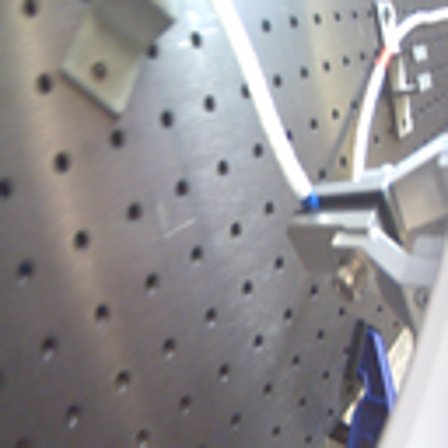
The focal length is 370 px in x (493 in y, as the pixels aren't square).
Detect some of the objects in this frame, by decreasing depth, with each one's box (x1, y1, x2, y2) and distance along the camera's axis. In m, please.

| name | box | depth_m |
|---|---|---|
| metal angle bracket | [374, 0, 416, 140] | 0.279 |
| blue plastic clamp | [346, 329, 396, 448] | 0.236 |
| metal angle bracket | [63, 0, 178, 116] | 0.139 |

